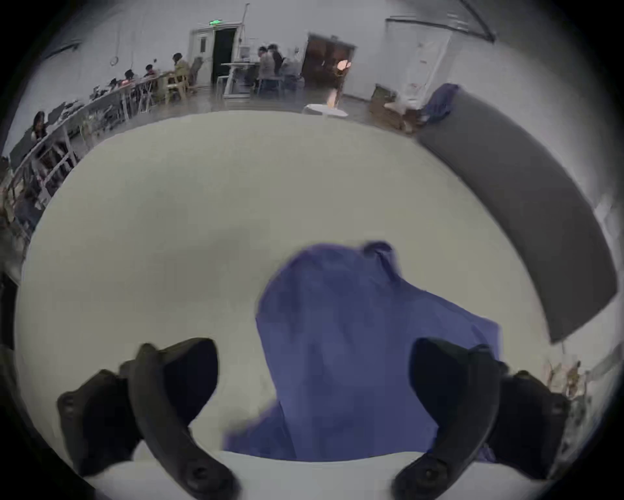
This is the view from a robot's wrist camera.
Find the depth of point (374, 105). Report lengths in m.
Approximately 3.339 metres.

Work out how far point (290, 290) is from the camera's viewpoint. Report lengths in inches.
Approximately 9.1 inches.

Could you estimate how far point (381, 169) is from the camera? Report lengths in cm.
Approximately 47.8 centimetres.

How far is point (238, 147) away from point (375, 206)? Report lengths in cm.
Approximately 36.6 centimetres.

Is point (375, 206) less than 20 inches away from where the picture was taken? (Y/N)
Y.

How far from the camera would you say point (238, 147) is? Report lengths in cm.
Approximately 40.5 centimetres.

